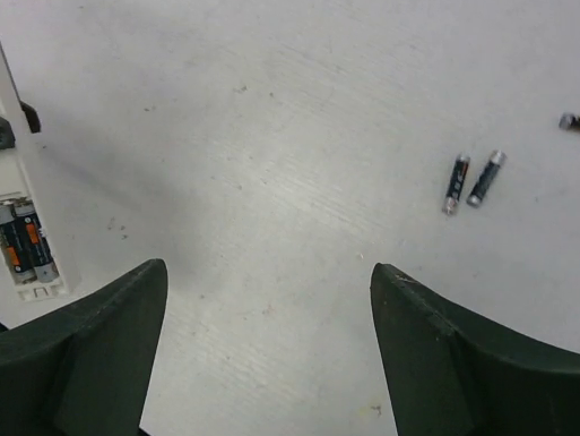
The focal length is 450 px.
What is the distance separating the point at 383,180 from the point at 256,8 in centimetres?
18.3

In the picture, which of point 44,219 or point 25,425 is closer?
point 25,425

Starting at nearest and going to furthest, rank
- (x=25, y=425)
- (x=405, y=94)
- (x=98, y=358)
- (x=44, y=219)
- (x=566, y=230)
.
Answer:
(x=25, y=425)
(x=98, y=358)
(x=44, y=219)
(x=566, y=230)
(x=405, y=94)

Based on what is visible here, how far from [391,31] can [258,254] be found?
204 millimetres

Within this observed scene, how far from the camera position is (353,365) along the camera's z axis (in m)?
0.314

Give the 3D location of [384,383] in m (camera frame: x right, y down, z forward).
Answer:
(0.065, 0.114, 0.310)

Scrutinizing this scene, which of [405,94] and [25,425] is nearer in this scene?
[25,425]

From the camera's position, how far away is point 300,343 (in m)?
0.322

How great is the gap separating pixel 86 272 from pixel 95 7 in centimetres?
23.9

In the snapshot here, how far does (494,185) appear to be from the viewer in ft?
1.056

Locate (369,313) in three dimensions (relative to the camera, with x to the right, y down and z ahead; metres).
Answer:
(0.056, 0.067, 0.319)

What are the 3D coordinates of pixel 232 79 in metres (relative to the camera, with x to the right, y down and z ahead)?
(-0.048, -0.113, 0.364)

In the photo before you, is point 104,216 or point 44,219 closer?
point 44,219

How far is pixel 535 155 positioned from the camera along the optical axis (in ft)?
1.054

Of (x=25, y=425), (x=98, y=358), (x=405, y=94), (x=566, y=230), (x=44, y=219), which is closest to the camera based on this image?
(x=25, y=425)

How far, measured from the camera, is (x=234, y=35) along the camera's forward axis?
1.216 ft

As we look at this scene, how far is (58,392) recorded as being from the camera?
7.3 centimetres

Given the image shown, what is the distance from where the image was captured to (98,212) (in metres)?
0.360

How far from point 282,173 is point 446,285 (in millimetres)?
144

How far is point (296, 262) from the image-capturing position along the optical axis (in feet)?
1.089

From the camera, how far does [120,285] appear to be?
11.4 cm

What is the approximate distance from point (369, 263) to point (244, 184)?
0.368 ft

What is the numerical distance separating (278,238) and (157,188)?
0.108m
